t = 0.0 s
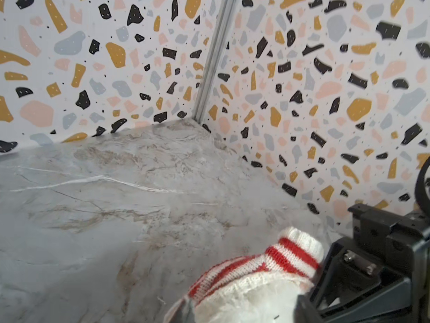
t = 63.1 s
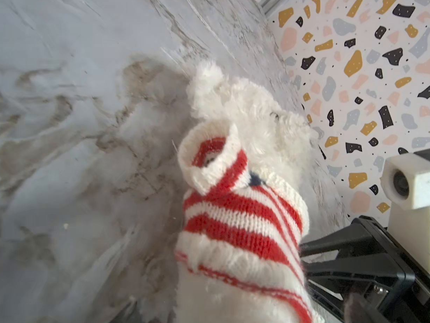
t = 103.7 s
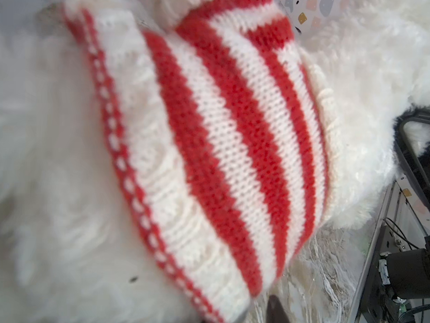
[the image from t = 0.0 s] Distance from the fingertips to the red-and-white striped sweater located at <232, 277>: 2.9 inches.
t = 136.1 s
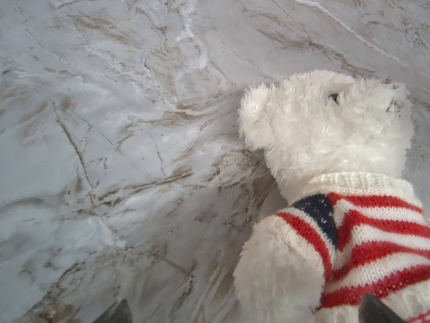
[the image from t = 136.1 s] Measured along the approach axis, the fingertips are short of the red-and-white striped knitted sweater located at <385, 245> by 1.4 inches.
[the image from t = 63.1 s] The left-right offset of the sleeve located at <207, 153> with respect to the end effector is 0.7 inches to the left.
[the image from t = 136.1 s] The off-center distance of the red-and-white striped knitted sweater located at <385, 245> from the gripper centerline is 3.0 inches to the right.
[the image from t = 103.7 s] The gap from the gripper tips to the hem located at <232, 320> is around 0.9 inches.
